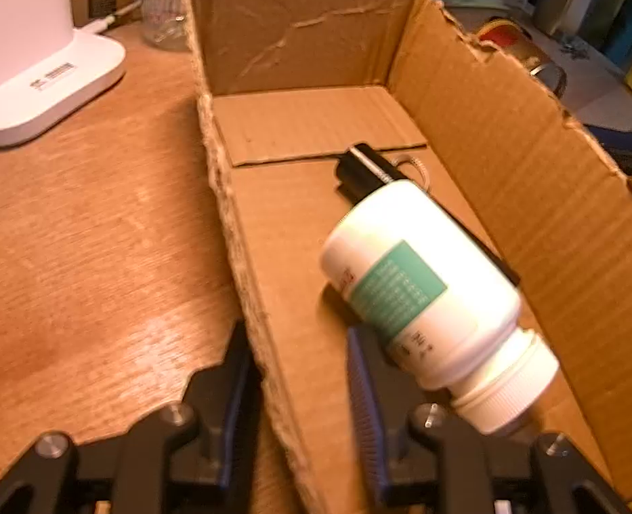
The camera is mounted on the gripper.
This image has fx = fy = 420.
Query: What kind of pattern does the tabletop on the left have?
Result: Wood grain
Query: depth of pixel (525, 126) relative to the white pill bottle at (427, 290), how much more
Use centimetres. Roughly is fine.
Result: 4 centimeters
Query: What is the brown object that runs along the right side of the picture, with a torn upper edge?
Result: A cardboard box wall
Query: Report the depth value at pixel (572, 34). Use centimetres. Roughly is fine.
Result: 44 centimeters
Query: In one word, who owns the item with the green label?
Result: Unknown
